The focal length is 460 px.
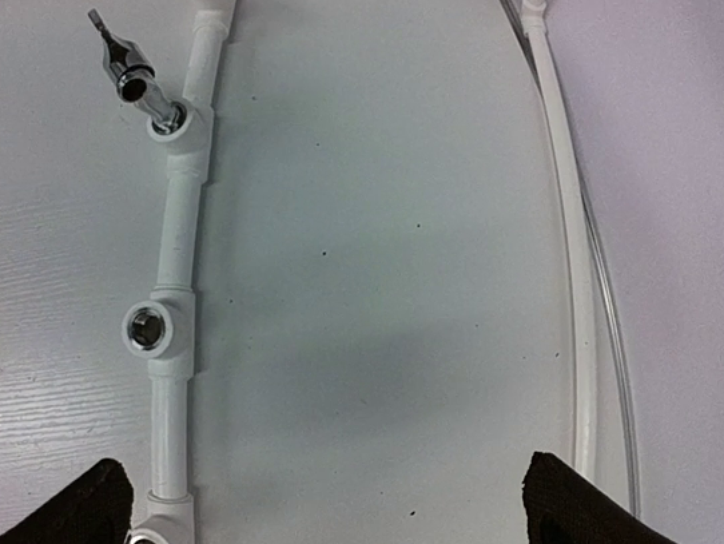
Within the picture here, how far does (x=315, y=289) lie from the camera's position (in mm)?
373

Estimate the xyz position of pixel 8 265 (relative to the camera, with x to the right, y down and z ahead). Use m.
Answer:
(-0.268, -0.003, 0.279)

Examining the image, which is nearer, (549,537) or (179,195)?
(549,537)

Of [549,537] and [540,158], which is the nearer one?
[549,537]

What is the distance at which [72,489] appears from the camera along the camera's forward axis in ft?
0.239

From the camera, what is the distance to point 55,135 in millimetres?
308

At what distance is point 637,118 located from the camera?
1.520 ft

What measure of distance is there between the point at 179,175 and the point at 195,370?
152 mm

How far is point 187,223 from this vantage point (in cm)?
33.7

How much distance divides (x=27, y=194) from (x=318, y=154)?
0.252m

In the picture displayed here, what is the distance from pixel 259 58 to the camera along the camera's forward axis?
393 millimetres

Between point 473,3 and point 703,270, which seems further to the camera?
point 473,3

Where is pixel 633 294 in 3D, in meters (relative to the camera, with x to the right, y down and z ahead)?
(0.341, 0.031, 0.510)

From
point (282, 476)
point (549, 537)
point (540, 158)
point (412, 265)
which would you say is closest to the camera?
point (549, 537)

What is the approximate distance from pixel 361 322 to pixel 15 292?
0.922 feet

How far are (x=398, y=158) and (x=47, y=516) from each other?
408 millimetres

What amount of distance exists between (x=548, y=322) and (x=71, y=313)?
44.8 cm

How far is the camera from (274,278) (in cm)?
36.1

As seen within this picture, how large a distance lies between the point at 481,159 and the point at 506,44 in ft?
0.647

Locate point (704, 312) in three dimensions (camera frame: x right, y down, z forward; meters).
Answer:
(0.388, 0.048, 0.422)

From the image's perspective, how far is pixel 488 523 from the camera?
395 mm

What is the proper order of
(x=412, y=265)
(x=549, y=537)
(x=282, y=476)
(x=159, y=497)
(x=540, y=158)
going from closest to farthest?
(x=549, y=537)
(x=159, y=497)
(x=282, y=476)
(x=412, y=265)
(x=540, y=158)

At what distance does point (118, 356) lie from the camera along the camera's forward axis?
30.3cm
